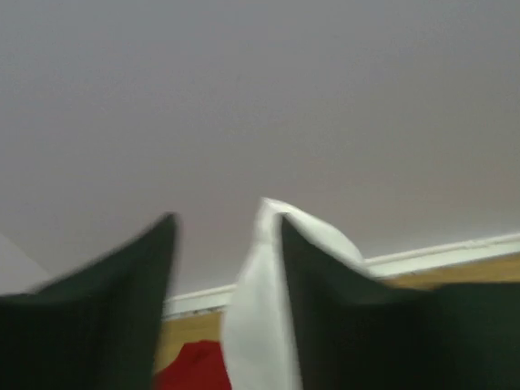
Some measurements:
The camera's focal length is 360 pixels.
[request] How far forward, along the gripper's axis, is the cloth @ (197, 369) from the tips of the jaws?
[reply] Approx. 0.024 m
